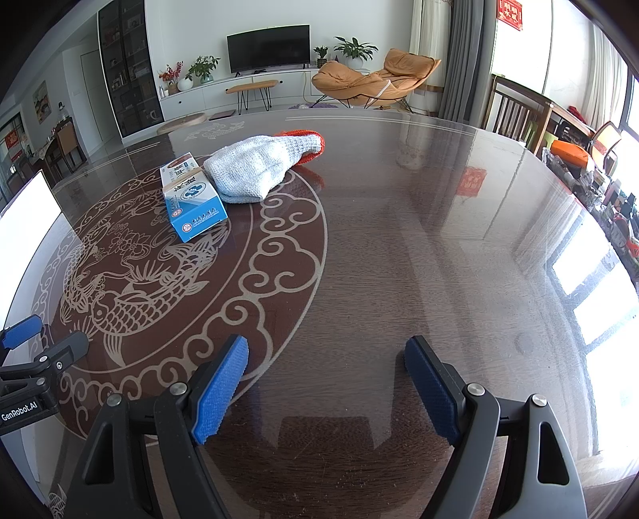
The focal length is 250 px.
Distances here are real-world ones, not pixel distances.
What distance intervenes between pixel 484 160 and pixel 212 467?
440mm

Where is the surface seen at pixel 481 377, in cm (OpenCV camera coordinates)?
(8.8, 5.8, 10.7)

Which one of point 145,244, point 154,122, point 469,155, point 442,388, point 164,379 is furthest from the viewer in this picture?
point 154,122

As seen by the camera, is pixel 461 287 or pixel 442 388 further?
pixel 461 287

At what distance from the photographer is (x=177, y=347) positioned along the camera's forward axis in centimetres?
12.1

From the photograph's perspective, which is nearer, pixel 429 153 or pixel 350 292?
pixel 350 292

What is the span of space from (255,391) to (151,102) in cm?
354.8

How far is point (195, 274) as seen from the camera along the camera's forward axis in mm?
153

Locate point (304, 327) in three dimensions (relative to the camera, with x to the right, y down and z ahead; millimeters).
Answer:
(-10, 29, 130)

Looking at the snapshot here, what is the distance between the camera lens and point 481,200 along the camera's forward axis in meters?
0.209

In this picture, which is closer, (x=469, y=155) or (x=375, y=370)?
(x=375, y=370)

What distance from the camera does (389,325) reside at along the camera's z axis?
0.130 meters

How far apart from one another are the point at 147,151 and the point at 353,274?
0.449m

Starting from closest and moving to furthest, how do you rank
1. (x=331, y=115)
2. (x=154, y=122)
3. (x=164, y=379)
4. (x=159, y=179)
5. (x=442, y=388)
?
(x=442, y=388) < (x=164, y=379) < (x=159, y=179) < (x=331, y=115) < (x=154, y=122)

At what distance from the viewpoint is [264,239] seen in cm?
17.2

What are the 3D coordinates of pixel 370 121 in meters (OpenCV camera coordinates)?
(0.078, -0.247, 0.341)

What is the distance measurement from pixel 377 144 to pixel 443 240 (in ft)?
0.578

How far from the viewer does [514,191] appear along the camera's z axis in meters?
0.231

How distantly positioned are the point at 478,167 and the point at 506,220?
0.373 ft

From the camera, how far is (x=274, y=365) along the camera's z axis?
0.384 feet

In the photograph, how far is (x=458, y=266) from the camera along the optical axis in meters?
0.155

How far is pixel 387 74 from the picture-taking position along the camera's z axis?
145.0 centimetres

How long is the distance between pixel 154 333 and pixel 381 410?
138mm
